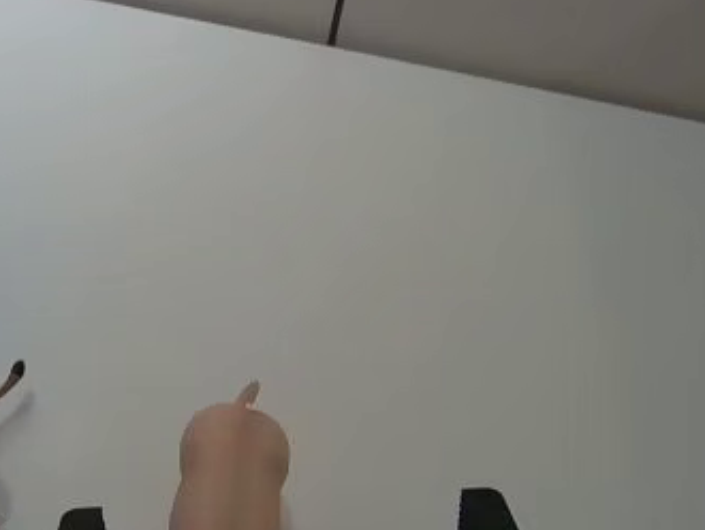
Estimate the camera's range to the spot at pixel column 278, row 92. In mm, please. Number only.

452

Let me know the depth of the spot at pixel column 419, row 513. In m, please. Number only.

0.266

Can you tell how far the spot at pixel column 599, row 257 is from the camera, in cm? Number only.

39.9

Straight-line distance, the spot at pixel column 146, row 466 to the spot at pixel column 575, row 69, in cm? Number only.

37.1

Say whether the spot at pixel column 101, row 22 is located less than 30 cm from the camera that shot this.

no

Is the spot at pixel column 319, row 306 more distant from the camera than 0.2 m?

yes

